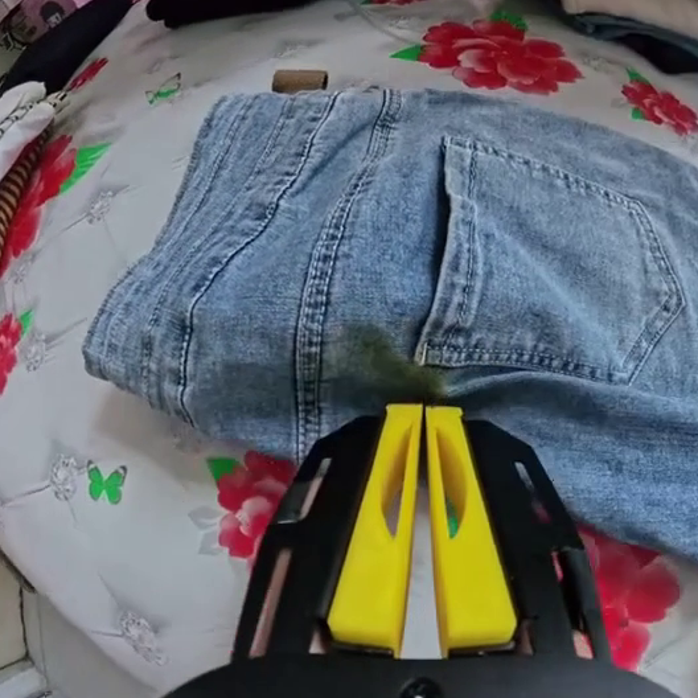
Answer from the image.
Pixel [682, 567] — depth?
13.3 cm
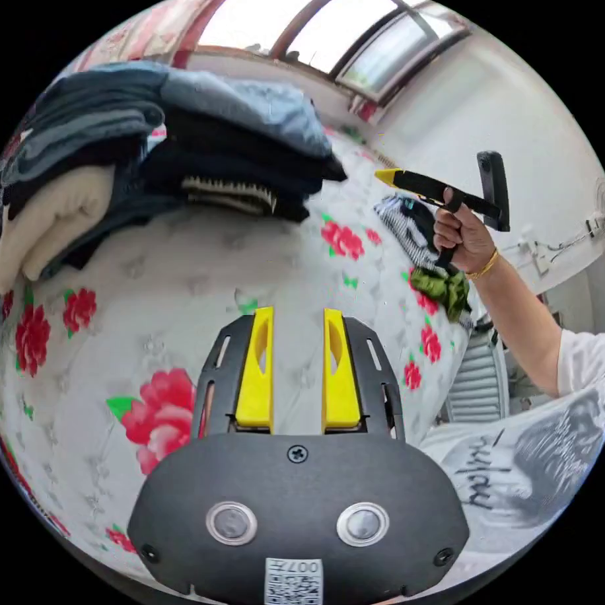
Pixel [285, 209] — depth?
38.3 cm
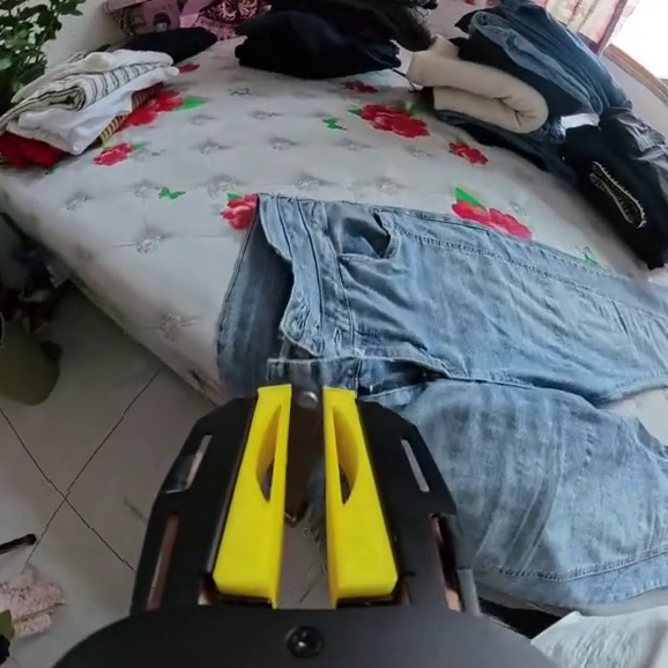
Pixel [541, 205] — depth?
61.5 cm
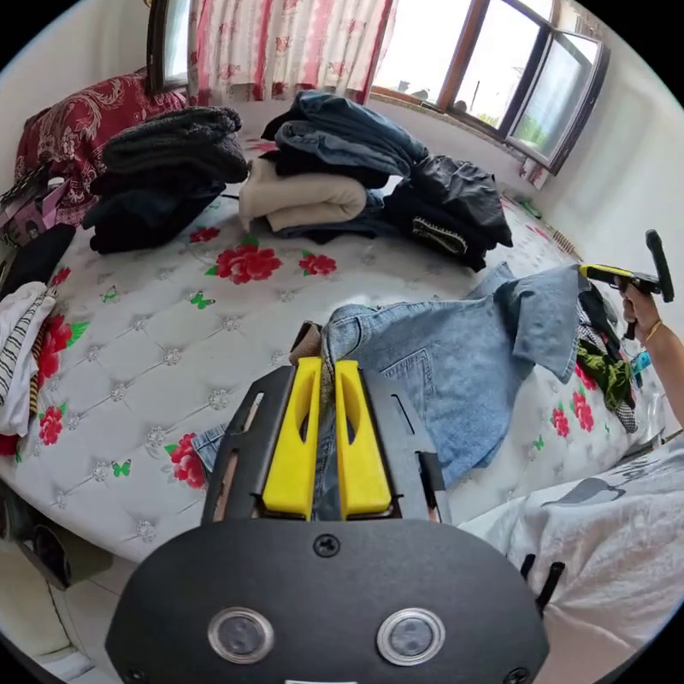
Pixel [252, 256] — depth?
58.8 cm
